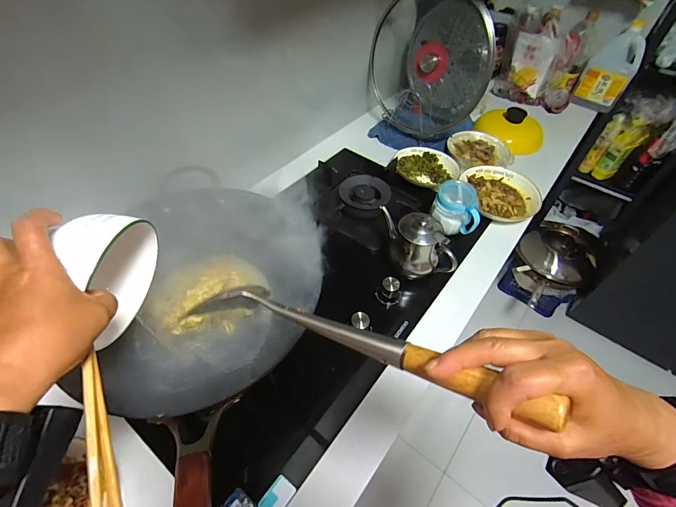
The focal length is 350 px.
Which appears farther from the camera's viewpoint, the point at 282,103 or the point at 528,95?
the point at 528,95

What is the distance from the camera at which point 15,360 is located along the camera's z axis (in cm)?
21.1

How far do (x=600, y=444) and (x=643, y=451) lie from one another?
38 millimetres

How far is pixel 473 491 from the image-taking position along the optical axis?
1.084m

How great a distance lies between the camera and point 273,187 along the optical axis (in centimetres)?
96.7

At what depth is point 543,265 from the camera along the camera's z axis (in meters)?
1.466

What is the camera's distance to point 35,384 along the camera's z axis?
21.4cm

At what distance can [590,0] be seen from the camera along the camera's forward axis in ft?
3.557

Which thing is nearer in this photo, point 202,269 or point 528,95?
point 202,269

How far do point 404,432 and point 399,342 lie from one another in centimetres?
109.8

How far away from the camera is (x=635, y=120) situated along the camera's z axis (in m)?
1.278

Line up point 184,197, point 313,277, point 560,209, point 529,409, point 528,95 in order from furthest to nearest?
point 560,209
point 528,95
point 184,197
point 313,277
point 529,409

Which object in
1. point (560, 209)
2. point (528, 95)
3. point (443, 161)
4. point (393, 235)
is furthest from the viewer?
point (560, 209)

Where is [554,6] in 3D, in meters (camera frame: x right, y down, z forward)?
(0.717, -0.814, 1.148)

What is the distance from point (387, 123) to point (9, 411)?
102.4 cm

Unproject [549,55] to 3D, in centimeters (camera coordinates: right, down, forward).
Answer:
(69.0, -64.6, 113.2)

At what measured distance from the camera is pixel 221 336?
0.522 metres

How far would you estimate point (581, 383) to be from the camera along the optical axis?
0.656ft

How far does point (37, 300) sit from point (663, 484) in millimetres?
443

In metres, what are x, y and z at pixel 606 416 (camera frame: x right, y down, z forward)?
(0.163, 0.099, 0.206)

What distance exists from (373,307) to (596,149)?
1281 mm

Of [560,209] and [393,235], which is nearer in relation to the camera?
[393,235]

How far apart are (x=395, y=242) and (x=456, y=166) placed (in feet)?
1.210
